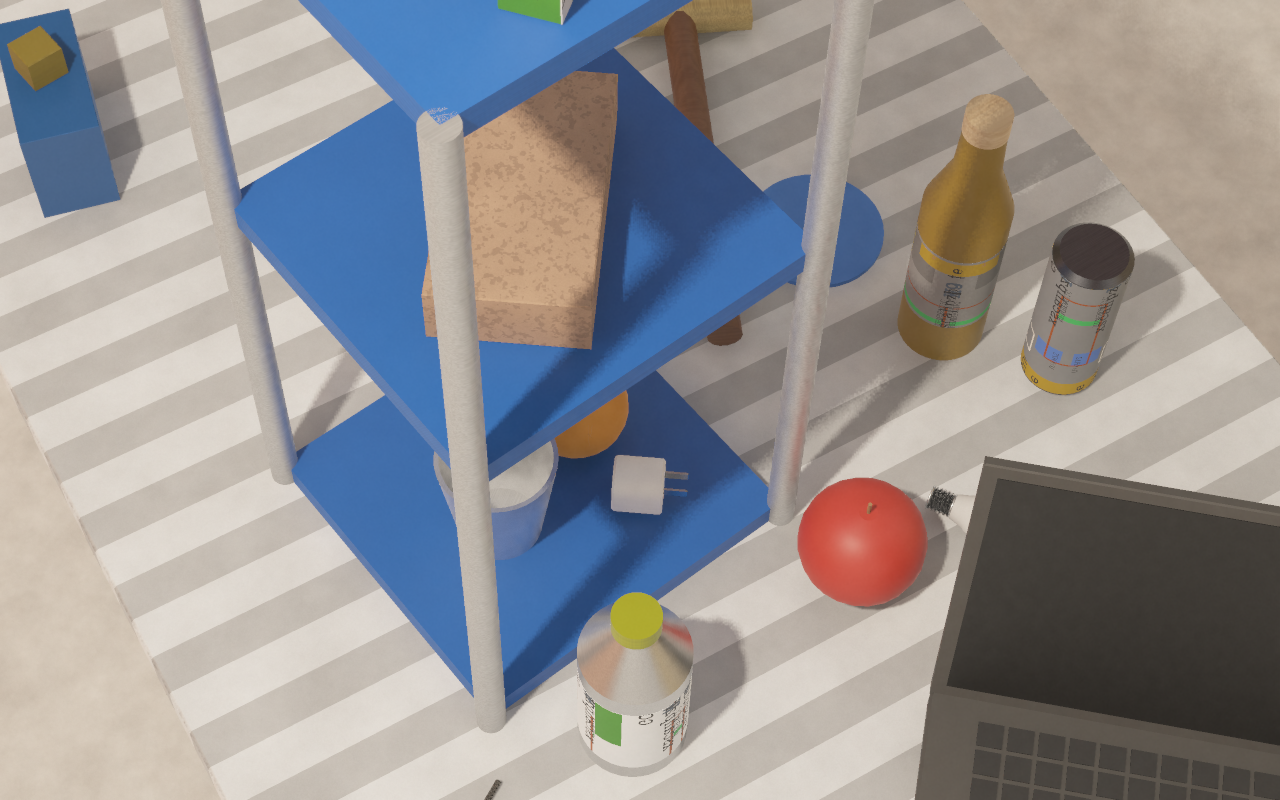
Question: distance from camera to the block near (59, 123), in meters? Return JSON.
Answer: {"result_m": 1.55}

Question: how far apart the block near (59, 123) and the box near (540, 214)
(Unit: meters) Return JSON.
Answer: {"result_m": 0.50}

Question: Is the point at (649, 564) more remote from the camera than the box near (540, 214)? Return JSON.
Answer: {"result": true}

Question: In this picture, how far from the camera is the plug near (642, 484), in meters? Return JSON.
Answer: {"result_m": 1.44}

Question: Looking at this photo, is the point at (504, 250) or the point at (108, 175) farther from where the picture was taken? Return JSON.
Answer: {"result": "point at (108, 175)"}

Question: From the camera, how far is the can near (1076, 307), in meters? Return JSON.
Answer: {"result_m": 1.46}

Question: Tell me the distance from the viewpoint to the point at (1090, 762). (Unit: meters) Return JSON.
Answer: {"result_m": 1.39}

